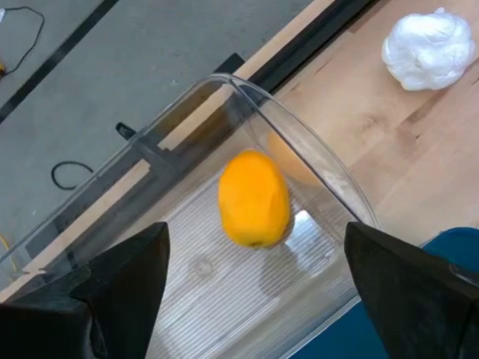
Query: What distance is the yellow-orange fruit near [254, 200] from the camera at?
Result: Approx. 22.8 cm
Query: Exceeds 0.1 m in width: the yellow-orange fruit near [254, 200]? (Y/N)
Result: N
